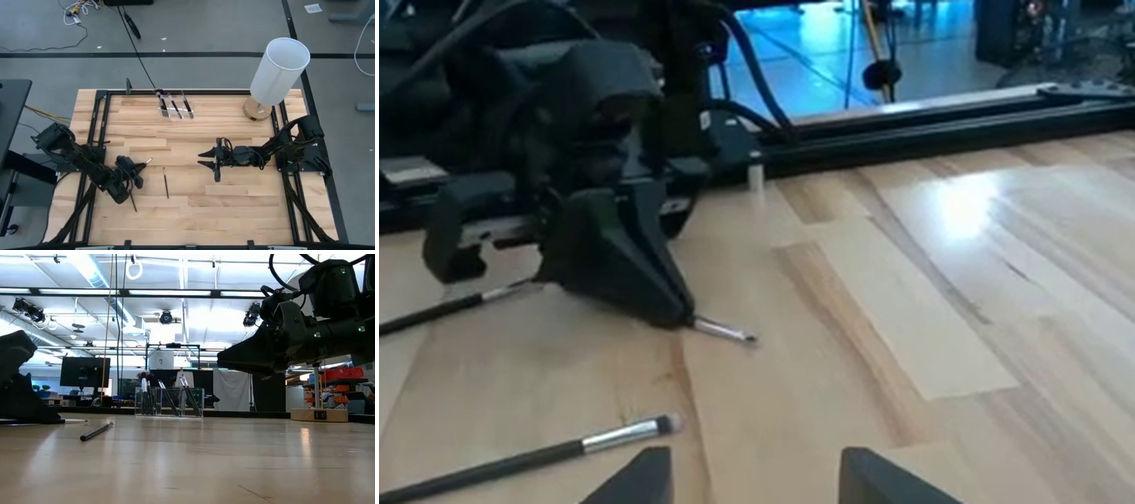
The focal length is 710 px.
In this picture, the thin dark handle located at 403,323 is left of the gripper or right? left
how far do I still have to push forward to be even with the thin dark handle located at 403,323 ~0.283 meters
